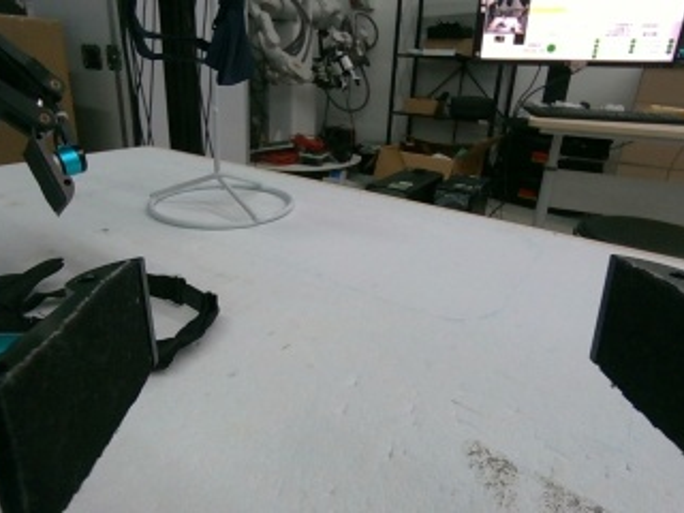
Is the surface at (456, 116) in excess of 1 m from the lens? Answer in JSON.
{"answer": true}
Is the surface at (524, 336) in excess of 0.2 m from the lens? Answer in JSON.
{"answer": true}
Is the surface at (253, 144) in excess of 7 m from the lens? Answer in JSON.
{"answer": false}
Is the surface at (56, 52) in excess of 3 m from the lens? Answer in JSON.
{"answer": false}
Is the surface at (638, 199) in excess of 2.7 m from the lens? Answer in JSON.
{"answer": false}
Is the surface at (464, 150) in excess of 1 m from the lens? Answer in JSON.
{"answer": true}
